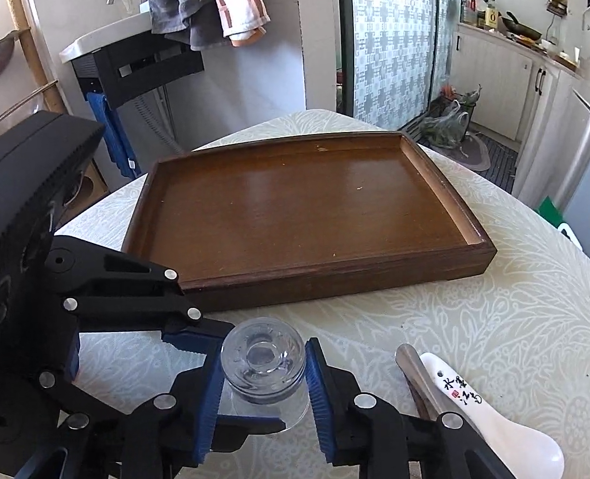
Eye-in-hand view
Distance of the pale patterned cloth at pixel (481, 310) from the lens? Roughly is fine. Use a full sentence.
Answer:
Along the camera's viewing axis, the pale patterned cloth at pixel (481, 310) is 18 centimeters out.
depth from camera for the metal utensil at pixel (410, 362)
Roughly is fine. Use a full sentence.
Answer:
The distance between the lens and the metal utensil at pixel (410, 362) is 15 centimeters.
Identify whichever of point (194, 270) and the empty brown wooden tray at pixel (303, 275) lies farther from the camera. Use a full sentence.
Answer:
Seen from the camera, of point (194, 270) and the empty brown wooden tray at pixel (303, 275) the further one is point (194, 270).
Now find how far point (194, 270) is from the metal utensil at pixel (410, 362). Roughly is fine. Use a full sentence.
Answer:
Going straight from the metal utensil at pixel (410, 362) to point (194, 270) covers 16 centimeters.
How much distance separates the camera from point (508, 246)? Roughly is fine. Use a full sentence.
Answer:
Relative to the camera, point (508, 246) sits at a depth of 22 centimeters.
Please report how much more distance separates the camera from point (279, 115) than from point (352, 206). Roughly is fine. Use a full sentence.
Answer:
Subtracting the depth of point (352, 206) from that of point (279, 115) gives 50 centimeters.
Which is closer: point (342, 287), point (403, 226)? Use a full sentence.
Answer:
In the depth comparison of point (342, 287) and point (403, 226), the closer one is point (342, 287).
